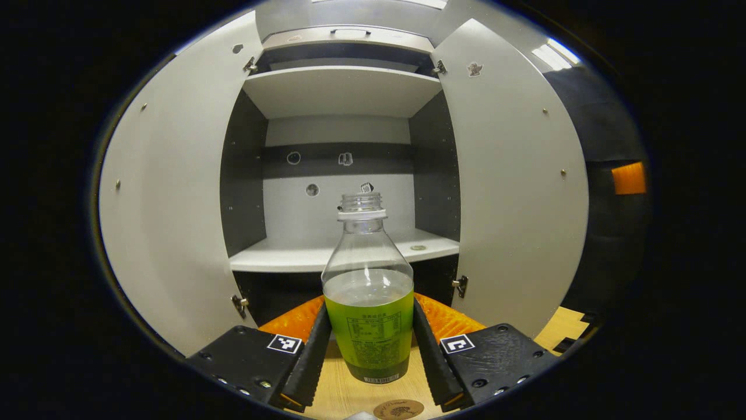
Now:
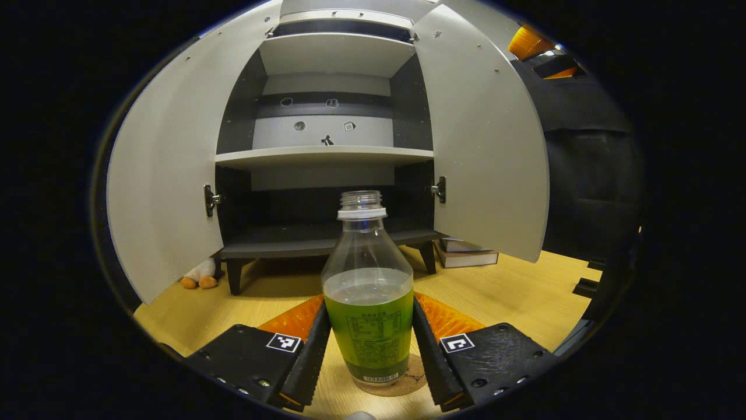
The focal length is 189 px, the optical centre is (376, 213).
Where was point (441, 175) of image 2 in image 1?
[463, 274]
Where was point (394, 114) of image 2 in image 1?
[415, 167]
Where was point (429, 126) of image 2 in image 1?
[457, 209]
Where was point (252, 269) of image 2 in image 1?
hidden
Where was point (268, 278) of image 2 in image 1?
hidden
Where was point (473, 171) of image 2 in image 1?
[497, 283]
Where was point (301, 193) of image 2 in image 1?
hidden
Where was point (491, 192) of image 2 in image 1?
[507, 307]
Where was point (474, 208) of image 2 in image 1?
[489, 313]
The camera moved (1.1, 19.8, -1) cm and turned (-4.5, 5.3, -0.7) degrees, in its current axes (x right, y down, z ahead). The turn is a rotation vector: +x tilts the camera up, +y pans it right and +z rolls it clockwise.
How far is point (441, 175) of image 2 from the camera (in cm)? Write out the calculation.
Match in image 1: (463, 274)
Lens distortion: too large to triangulate
Depth ≈ 37.3 cm
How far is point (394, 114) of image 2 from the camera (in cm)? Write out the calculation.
Match in image 1: (415, 167)
Lens distortion: too large to triangulate
Depth ≈ 58.4 cm
